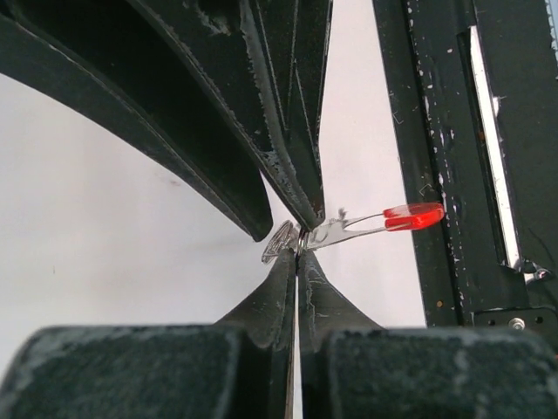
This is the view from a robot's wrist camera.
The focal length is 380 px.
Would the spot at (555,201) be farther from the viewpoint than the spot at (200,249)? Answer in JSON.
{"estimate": false}

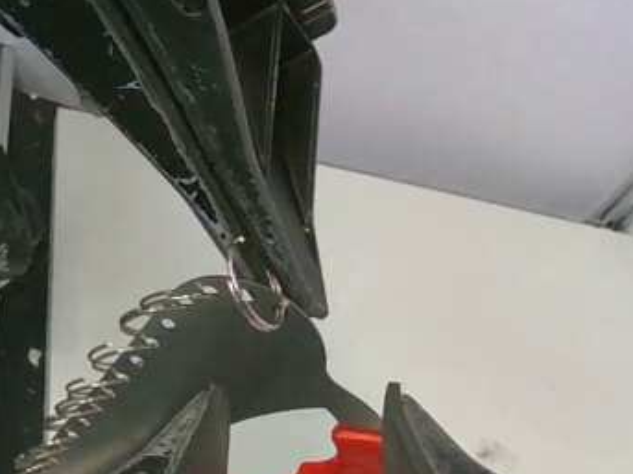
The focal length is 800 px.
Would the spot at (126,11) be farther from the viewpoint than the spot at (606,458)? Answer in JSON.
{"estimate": false}

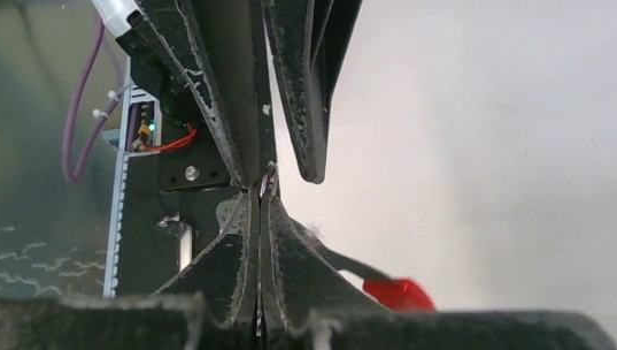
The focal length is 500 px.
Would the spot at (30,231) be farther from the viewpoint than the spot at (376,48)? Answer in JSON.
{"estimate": false}

